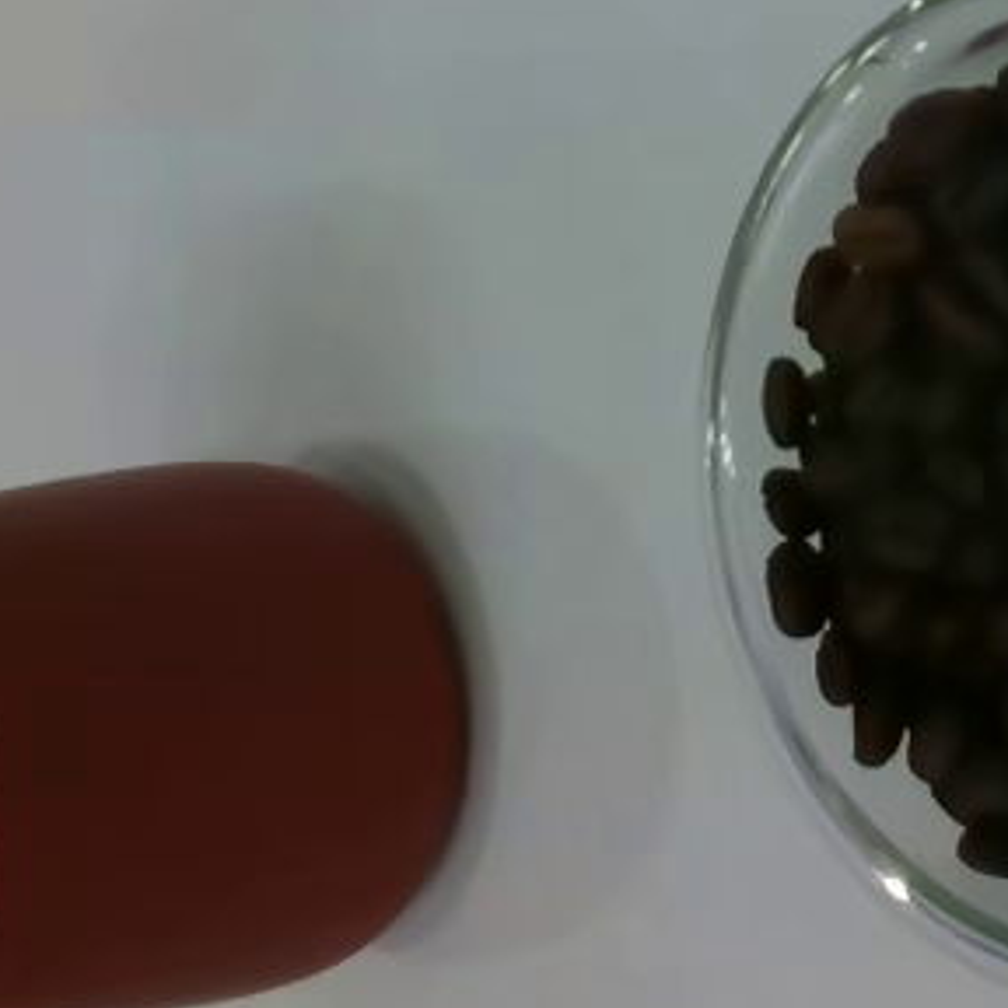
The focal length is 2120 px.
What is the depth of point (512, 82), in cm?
36.2
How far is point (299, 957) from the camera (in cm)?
36.2
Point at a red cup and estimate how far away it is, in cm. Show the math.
Position in the image: (141, 733)
Opposite edges: (88, 477), (176, 1005)
Size in the image = √((176 − 88)² + (1005 − 477)²) = 535 px
Actual size ≈ 8.8 cm
Distance from the camera = focal length × actual size ÷ size in the image = 2120 × 8.8 ÷ 535 = 34.9 cm
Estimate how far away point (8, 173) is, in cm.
49.8
